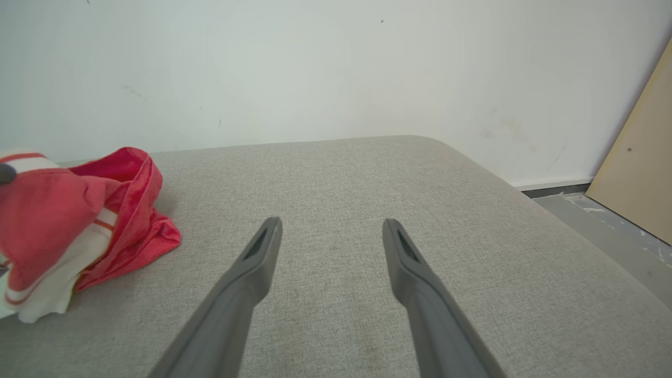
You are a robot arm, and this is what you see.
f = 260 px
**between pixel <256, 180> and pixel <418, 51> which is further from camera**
That's pixel <418, 51>.

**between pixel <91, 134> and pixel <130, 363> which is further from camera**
Pixel <91, 134> is deeper.

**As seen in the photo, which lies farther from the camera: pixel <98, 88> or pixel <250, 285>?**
Pixel <98, 88> is farther.

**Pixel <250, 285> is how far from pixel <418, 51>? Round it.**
Roughly 26 in in a straight line.

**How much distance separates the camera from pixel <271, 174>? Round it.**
About 13 in.

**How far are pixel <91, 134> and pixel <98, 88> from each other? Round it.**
Approximately 4 in.

